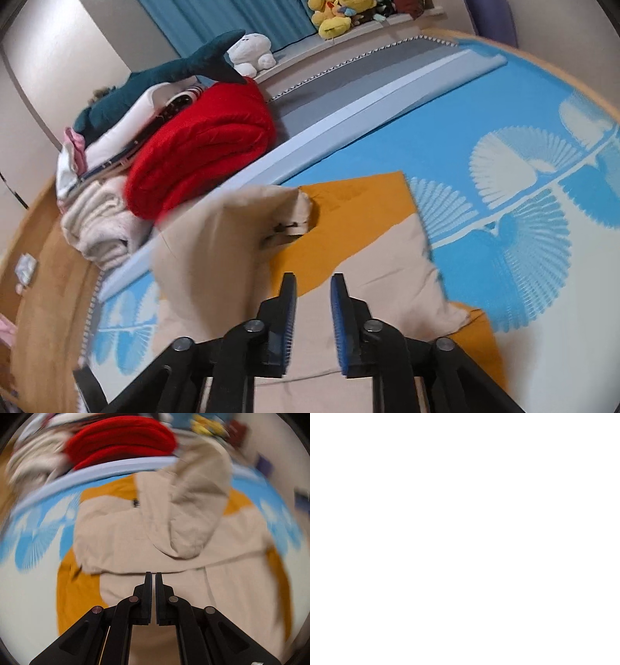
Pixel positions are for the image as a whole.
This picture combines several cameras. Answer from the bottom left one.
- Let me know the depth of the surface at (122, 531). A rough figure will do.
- Its depth is about 9 in.
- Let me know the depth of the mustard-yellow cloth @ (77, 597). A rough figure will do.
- Its depth is about 7 in.
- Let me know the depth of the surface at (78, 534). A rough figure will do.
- Its depth is about 8 in.
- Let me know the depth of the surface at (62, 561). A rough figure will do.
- Its depth is about 8 in.
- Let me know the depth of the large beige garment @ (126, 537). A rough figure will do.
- Its depth is about 9 in.
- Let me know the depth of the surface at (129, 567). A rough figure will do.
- Its depth is about 8 in.
